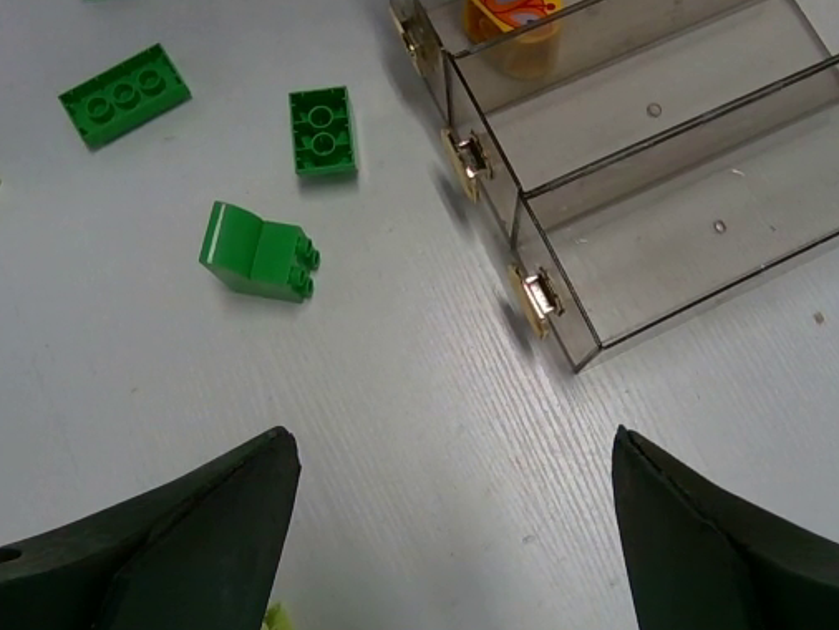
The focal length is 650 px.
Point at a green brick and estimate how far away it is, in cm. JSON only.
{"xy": [136, 90], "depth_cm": 36.5}
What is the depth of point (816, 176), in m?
0.37
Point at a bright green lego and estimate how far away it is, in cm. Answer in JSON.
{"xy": [320, 113], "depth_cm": 35.2}
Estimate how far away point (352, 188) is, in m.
0.36
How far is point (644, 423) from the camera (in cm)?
34.0
